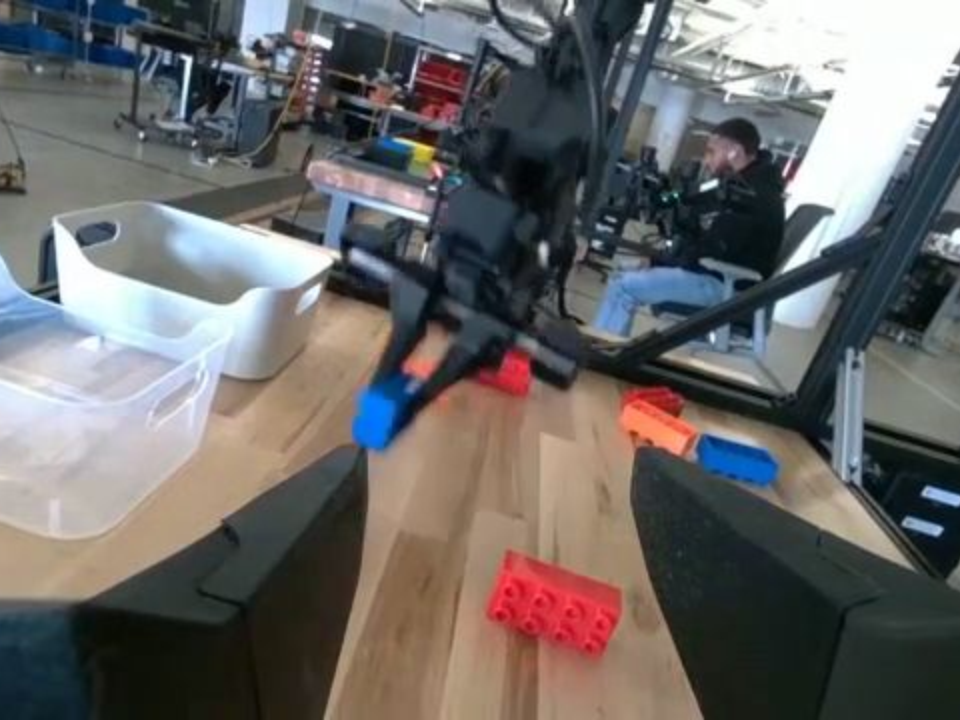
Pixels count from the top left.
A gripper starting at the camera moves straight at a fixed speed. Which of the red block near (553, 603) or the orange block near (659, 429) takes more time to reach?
the orange block
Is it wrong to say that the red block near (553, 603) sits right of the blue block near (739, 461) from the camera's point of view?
yes
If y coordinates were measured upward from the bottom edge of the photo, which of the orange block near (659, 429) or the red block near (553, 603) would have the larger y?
the orange block
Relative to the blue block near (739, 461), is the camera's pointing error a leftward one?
yes
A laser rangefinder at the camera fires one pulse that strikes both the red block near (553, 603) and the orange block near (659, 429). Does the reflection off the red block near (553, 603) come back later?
no
